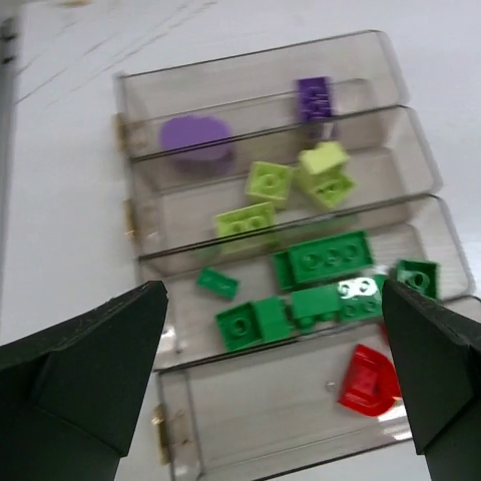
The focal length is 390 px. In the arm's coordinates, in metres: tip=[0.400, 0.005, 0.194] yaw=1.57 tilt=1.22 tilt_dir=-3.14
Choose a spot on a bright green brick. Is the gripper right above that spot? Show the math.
Bright green brick: pixel (269, 179)
Spot straight below the gripper: (281, 332)
Error right in the image: about -0.011 m
Error up in the image: about 0.130 m
Image right, in the arm's axes = (cos(yaw), sin(yaw)) = (cos(1.57), sin(1.57)) = (0.001, 1.000)
Image up, in the arm's axes = (-sin(yaw), cos(yaw)) = (-1.000, 0.001)
Move = error right * image right + error up * image up = -0.011 * (0.001, 1.000) + 0.130 * (-1.000, 0.001) = (-0.130, -0.011) m
Target = tip + move = (0.400, 0.005) + (-0.130, -0.011) = (0.270, -0.006) m
Length of the move = sqrt((-0.130)^2 + (-0.011)^2) = 0.130 m
Lined up (within 0.02 m)? 0.130 >= 0.02, so no
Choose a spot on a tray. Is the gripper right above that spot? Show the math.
Tray: pixel (258, 415)
Spot straight below the gripper: (281, 332)
Error right in the image: about -0.019 m
Error up in the image: about -0.058 m
Image right, in the arm's axes = (cos(yaw), sin(yaw)) = (cos(1.57), sin(1.57)) = (0.001, 1.000)
Image up, in the arm's axes = (-sin(yaw), cos(yaw)) = (-1.000, 0.001)
Move = error right * image right + error up * image up = -0.019 * (0.001, 1.000) + (-0.058) * (-1.000, 0.001) = (0.058, -0.019) m
Target = tip + move = (0.400, 0.005) + (0.058, -0.019) = (0.458, -0.014) m
Length of the move = sqrt(0.058^2 + (-0.019)^2) = 0.061 m
Lined up (within 0.02 m)? 0.061 >= 0.02, so no
